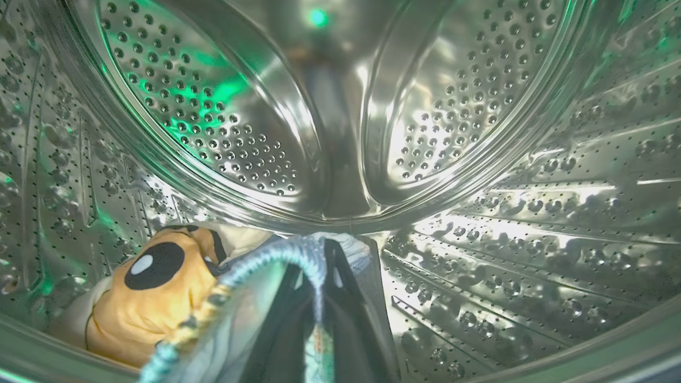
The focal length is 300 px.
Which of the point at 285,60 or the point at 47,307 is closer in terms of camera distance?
the point at 47,307

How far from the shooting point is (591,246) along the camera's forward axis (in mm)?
248

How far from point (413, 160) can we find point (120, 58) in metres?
0.354

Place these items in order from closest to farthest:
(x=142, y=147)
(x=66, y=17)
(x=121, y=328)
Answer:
(x=121, y=328) → (x=66, y=17) → (x=142, y=147)

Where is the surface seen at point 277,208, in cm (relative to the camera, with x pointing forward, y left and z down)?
(41.3, 8.9, 2.5)

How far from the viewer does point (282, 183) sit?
1.315 feet

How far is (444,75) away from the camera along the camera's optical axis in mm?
326

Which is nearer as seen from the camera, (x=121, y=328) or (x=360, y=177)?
(x=121, y=328)

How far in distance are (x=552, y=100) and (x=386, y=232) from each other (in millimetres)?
240

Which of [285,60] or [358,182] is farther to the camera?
[358,182]

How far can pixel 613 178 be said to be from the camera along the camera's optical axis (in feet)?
0.818

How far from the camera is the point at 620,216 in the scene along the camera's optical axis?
0.773 feet

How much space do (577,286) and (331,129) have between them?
26.9 cm

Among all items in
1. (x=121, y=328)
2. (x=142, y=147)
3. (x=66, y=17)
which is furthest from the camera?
(x=142, y=147)

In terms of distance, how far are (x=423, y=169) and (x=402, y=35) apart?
0.166 m

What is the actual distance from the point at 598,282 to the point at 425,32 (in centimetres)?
26.4

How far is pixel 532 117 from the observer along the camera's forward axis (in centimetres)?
33.9

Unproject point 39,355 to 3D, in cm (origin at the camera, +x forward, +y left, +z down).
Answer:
(11.2, 12.8, 7.0)

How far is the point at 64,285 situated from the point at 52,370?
123mm

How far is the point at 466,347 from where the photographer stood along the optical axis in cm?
25.4

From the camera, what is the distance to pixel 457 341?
0.856 ft

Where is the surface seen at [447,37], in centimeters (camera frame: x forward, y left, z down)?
(30.4, -10.7, -15.6)

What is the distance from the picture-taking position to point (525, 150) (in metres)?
0.346
